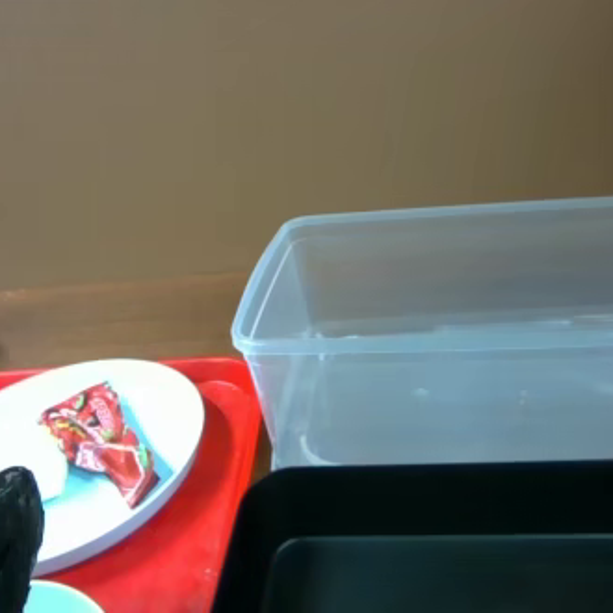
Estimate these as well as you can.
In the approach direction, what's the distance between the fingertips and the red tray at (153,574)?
14.5 centimetres
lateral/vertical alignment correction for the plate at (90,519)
13.8 centimetres to the left, 19.7 centimetres down
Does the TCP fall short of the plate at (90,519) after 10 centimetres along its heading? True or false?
true
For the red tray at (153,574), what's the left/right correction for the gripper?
9.2 centimetres to the left
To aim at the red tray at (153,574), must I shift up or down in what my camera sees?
down
